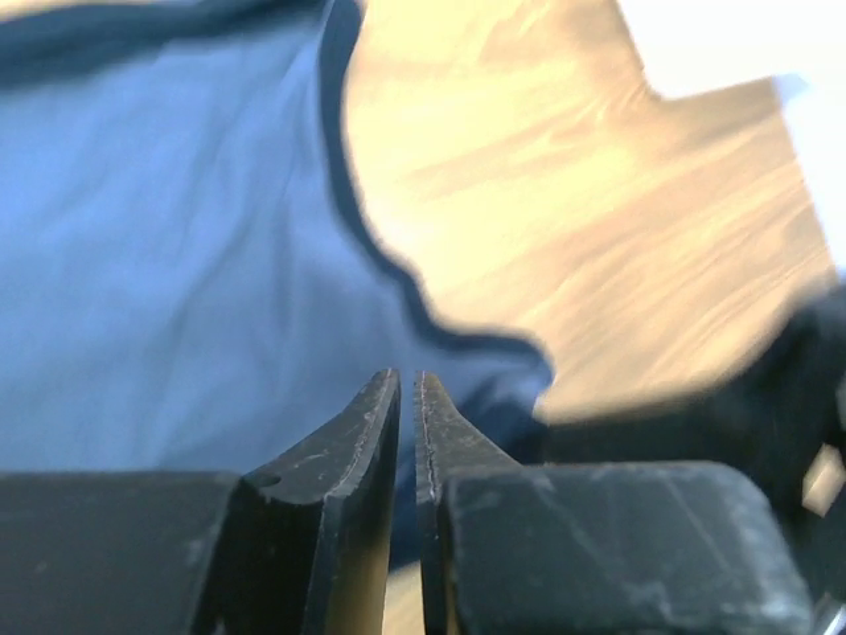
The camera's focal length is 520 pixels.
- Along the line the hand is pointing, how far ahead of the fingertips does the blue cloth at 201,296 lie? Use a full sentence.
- Along the tool axis, the blue cloth at 201,296 sits beyond the tool tip by 62 millimeters.
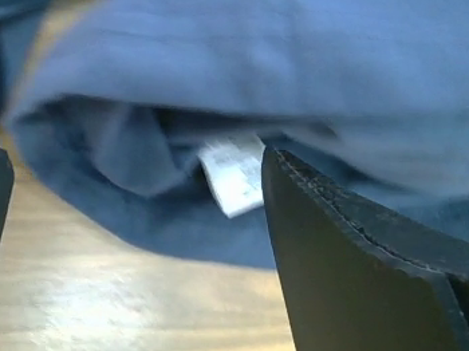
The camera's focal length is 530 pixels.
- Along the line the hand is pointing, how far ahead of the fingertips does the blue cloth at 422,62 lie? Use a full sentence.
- Along the tool axis, the blue cloth at 422,62 sits beyond the tool tip by 16 millimeters.
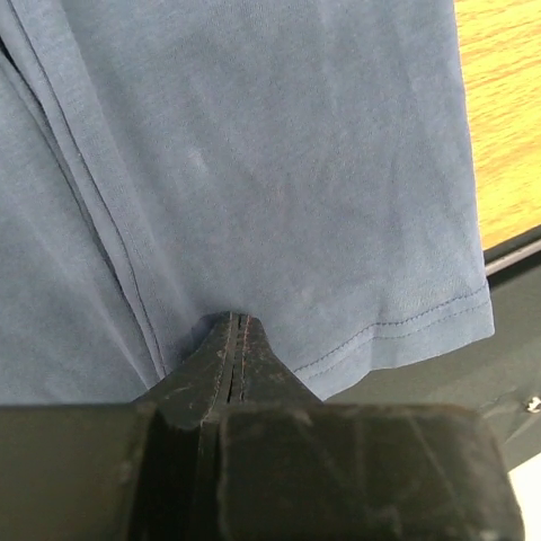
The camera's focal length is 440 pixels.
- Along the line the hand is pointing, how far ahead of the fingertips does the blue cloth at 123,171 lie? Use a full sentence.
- Along the tool axis, the blue cloth at 123,171 sits beyond the tool tip by 16 millimeters.
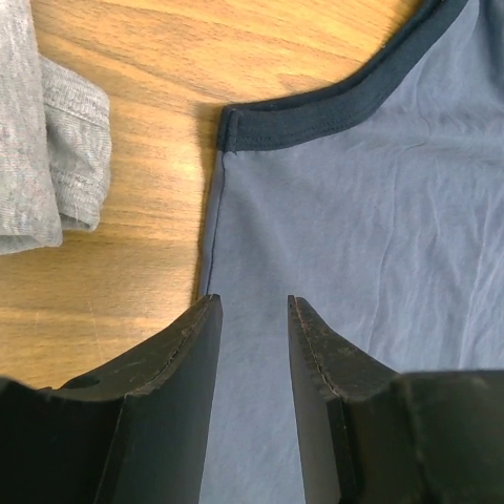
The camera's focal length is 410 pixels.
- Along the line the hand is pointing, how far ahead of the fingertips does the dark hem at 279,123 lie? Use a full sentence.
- Along the tool axis, the dark hem at 279,123 sits beyond the tool tip by 89 millimeters.
